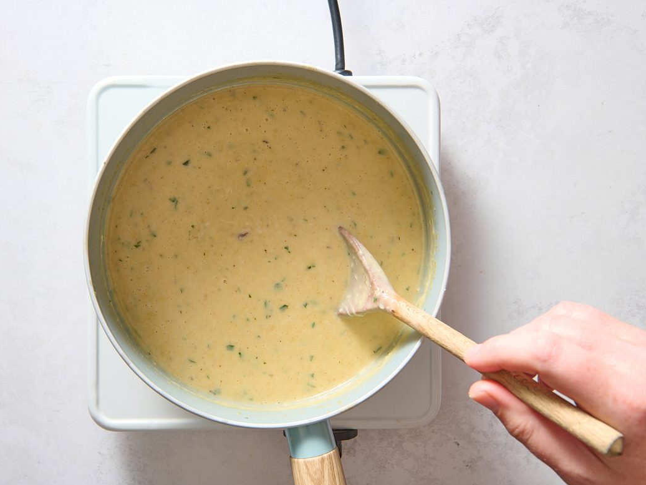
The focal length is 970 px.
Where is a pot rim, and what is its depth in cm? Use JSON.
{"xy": [436, 278], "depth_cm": 56.7}
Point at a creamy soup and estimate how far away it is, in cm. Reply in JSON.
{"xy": [260, 243], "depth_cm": 59.4}
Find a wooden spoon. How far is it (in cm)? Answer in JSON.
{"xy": [456, 344], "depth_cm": 52.1}
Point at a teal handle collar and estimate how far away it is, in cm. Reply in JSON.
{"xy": [310, 439], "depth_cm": 55.1}
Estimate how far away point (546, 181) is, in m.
0.66
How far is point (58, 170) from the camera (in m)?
0.66
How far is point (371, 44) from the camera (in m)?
0.66
